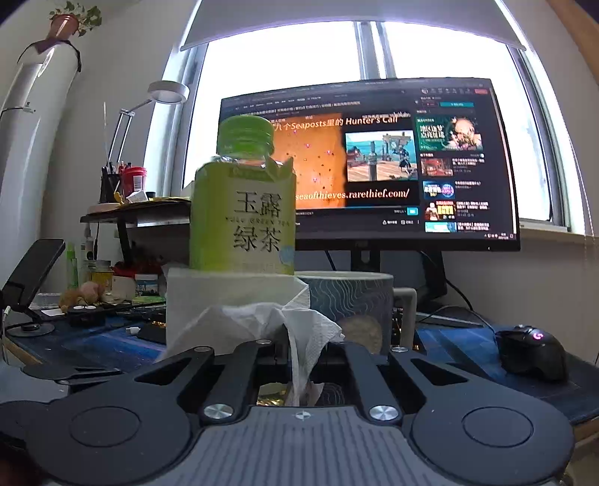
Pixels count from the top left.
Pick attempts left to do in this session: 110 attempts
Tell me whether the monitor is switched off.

No, it's on

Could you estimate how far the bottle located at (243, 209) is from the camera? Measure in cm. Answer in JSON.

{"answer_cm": 15.4}

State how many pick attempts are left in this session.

110 attempts

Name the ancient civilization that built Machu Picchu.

Machu Picchu was built by the Inca civilization.

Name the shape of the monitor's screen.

Rectangular

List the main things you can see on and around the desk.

Green tea bottle, tissues, mug, monitor, mouse, lamp, potted plant

